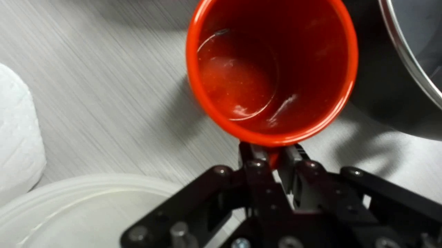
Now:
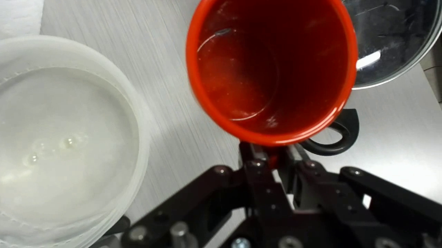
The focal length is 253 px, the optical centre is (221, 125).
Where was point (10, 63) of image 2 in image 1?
[19, 226]
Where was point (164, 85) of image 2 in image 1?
hidden
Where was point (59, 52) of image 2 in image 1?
[91, 189]
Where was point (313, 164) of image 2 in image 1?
on the gripper
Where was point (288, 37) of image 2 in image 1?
moved
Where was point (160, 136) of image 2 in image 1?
hidden
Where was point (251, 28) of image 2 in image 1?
moved
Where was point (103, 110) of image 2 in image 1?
hidden
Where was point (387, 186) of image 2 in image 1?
on the gripper
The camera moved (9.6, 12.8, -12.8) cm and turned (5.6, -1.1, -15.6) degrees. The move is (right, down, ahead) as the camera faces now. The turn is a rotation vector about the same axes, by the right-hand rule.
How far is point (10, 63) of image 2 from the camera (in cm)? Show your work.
Same point in image 1: (19, 226)
Lens distortion: small
Corrected for the turn = (19, 226) rotated by (-5.6, 1.1, 15.6) degrees = (-3, 194)
Shift in y = 194 − 63 = 131 px
Pixels from centre = 194 − 125 = 69 px
Depth = (focal length × move down − pixels from centre × move ahead) ÷ shift = (253 × 12.8 − 69 × (-12.8)) ÷ 131 = (3238.4 − (-883.2)) ÷ 131 = 4121.6 ÷ 131 = 31.5 cm
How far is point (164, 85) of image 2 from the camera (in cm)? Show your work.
Same point in image 1: hidden, so can't triangulate
Depth by eye ≈ 37.3 cm
